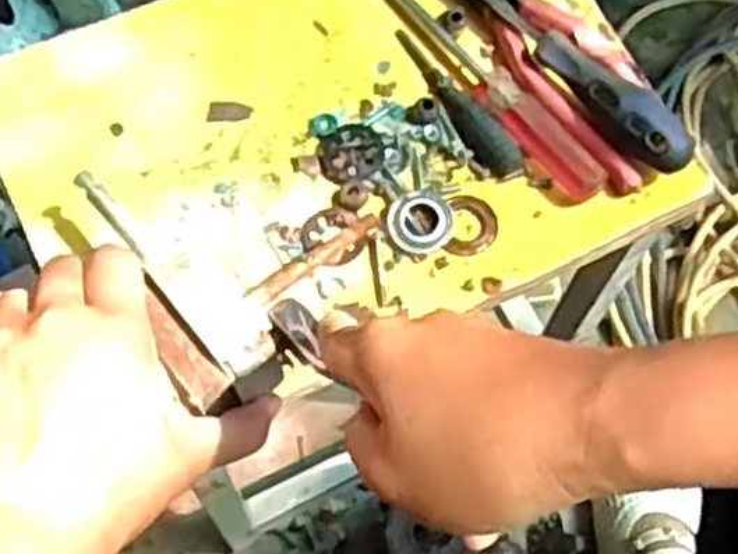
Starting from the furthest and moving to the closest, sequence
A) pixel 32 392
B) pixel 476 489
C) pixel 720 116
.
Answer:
pixel 720 116 → pixel 32 392 → pixel 476 489

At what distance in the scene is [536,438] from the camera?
286 millimetres

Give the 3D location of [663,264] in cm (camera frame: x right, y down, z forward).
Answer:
(28.3, -1.2, 97.0)

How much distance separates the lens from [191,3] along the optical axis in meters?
0.563

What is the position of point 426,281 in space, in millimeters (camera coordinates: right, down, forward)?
(29, 2, 511)

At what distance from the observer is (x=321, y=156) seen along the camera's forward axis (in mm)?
531

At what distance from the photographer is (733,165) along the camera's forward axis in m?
1.034

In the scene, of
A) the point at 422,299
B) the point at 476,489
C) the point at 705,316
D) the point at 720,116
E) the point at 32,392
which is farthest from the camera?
the point at 720,116

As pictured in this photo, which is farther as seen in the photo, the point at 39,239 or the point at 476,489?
the point at 39,239

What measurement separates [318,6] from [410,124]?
3.44 inches

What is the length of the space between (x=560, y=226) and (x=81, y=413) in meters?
0.266

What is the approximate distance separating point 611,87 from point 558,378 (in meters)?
0.267

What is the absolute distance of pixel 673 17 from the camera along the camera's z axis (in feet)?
3.487

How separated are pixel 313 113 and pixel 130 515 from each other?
0.252 meters

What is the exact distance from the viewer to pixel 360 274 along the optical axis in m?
0.507

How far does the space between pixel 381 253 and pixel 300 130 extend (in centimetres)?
8.2

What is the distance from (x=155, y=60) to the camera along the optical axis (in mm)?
552

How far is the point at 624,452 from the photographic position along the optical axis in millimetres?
273

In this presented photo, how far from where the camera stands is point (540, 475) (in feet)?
0.935

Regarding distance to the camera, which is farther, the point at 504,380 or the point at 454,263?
the point at 454,263

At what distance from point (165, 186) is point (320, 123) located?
3.41 inches

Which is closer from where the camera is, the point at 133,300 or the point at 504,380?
the point at 504,380

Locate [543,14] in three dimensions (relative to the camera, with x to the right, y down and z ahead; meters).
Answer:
(0.094, -0.141, 0.553)
